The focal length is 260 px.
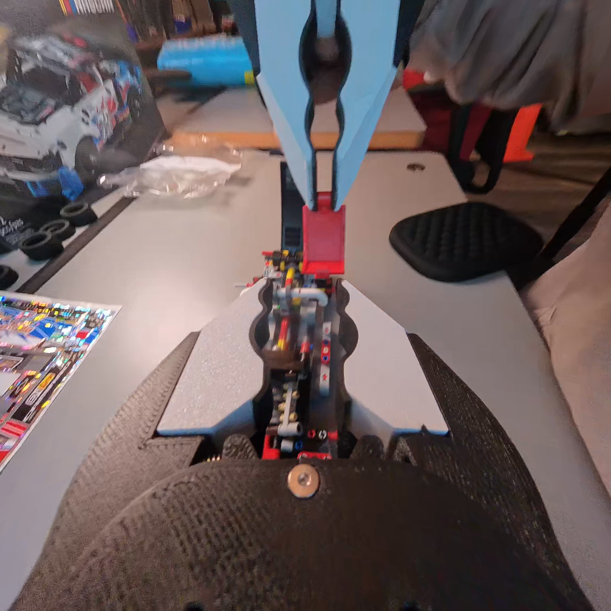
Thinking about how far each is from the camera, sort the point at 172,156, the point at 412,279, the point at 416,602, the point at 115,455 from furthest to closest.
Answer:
1. the point at 172,156
2. the point at 412,279
3. the point at 115,455
4. the point at 416,602

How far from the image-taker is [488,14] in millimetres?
198

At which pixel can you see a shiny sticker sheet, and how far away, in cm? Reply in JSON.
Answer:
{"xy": [43, 347], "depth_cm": 26.8}

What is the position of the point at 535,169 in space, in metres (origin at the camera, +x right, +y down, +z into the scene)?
(1.793, -1.062, 1.996)

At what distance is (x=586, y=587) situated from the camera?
0.487ft

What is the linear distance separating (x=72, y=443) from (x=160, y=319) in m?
0.13

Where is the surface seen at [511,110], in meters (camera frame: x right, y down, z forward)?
(0.631, -0.596, 0.784)

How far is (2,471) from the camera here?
19.9cm

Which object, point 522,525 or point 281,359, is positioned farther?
point 281,359

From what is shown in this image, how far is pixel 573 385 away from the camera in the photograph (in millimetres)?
207

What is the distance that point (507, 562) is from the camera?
0.04 meters

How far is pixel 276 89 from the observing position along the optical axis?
11.8 cm

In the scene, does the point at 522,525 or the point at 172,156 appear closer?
the point at 522,525

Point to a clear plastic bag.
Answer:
(185, 175)

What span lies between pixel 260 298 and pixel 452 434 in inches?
3.32

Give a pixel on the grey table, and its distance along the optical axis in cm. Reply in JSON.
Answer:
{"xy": [172, 271], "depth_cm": 34.1}

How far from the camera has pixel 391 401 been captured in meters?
0.07

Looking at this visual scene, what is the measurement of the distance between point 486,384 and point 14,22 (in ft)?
2.28

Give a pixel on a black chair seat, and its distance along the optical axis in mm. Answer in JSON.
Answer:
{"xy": [466, 241], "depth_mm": 322}

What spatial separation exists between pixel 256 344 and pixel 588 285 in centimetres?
30.6

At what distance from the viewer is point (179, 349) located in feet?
0.28
